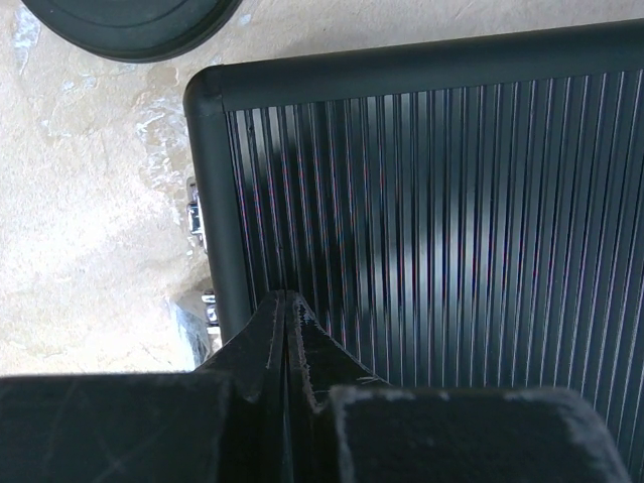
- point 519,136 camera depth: 0.139 m
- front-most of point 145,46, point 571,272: Point 571,272
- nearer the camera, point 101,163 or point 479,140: Point 479,140
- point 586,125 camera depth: 0.139 m
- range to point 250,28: 0.185 m
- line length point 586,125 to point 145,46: 0.163 m
